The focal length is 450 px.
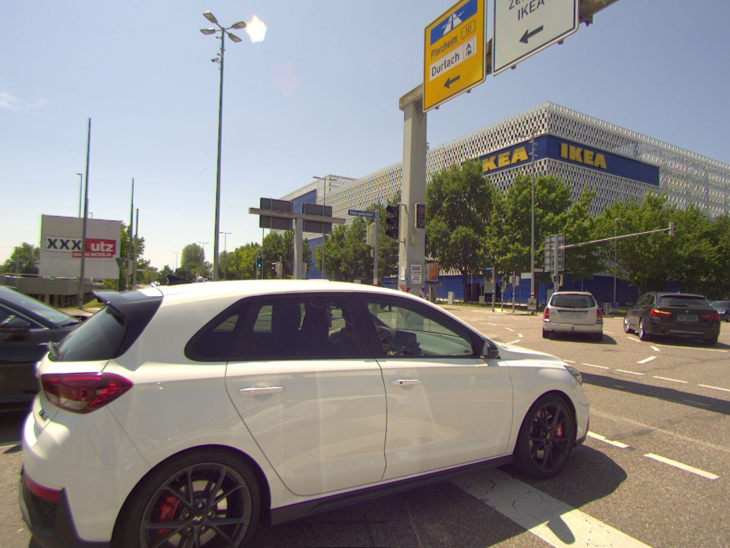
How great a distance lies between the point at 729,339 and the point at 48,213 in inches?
1491

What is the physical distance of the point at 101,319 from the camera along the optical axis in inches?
82.5

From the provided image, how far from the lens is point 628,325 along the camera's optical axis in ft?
54.4

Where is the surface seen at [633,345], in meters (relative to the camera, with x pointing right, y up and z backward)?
(6.91, -1.76, -11.85)

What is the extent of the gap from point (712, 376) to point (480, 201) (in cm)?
5469

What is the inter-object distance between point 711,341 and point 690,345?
174cm

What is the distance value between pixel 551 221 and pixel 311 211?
31818 millimetres

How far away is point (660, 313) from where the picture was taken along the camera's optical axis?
1284 centimetres

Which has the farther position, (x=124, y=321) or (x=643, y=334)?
(x=643, y=334)

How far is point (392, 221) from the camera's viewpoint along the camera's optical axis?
1046cm

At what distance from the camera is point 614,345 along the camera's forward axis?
11788mm

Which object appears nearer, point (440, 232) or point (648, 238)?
point (648, 238)

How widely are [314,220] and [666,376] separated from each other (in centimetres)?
2305

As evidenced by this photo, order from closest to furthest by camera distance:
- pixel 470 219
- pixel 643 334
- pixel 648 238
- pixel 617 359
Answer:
pixel 617 359
pixel 643 334
pixel 648 238
pixel 470 219

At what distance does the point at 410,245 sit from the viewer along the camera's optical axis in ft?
34.7

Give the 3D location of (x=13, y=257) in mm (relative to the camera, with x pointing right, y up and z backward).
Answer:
(-19178, 864, -23788)

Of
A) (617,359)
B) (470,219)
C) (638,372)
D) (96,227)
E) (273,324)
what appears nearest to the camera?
(273,324)

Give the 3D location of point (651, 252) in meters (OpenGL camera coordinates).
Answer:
(32.37, 2.37, -52.15)

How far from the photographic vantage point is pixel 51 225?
102ft

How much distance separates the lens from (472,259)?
59.9 meters

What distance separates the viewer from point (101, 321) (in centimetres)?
209

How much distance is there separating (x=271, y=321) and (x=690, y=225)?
59620mm
